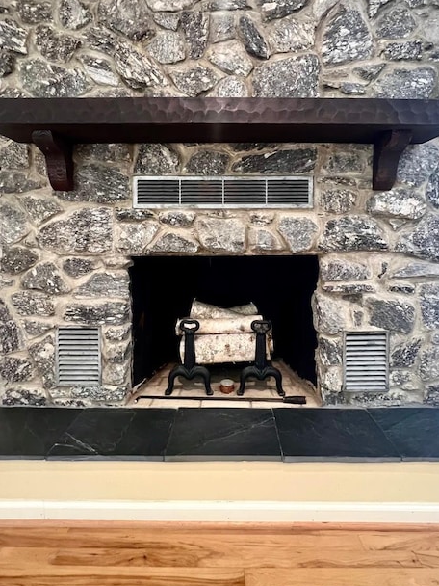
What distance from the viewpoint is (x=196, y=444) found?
4.86 ft

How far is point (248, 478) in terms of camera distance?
1.44 m

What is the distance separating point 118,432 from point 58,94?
4.38 ft

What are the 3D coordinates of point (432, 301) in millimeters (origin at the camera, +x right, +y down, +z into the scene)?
(887, 29, 1669)

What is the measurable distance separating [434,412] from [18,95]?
6.97ft

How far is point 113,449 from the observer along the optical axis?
147cm

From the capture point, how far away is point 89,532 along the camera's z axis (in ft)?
4.63

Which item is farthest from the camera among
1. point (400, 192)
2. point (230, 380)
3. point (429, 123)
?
point (230, 380)

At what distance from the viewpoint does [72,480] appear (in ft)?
4.81

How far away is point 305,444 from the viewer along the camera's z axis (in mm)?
1469

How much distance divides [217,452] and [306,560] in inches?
15.8

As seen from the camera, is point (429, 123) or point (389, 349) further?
point (389, 349)

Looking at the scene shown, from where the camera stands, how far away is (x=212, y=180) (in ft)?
5.32

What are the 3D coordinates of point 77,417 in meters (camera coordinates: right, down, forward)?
(-0.57, 0.49, 1.69)

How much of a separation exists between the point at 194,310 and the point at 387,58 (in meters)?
1.35

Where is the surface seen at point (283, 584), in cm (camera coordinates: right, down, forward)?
(18, 81, 121)

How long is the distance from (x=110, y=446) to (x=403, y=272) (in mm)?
1316

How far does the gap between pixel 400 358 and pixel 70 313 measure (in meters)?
1.39

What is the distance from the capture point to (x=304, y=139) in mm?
1527

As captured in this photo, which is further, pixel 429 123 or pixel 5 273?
pixel 5 273

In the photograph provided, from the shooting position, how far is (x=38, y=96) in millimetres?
1548

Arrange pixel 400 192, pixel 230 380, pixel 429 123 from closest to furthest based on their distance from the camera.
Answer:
pixel 429 123, pixel 400 192, pixel 230 380

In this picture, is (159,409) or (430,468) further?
(159,409)
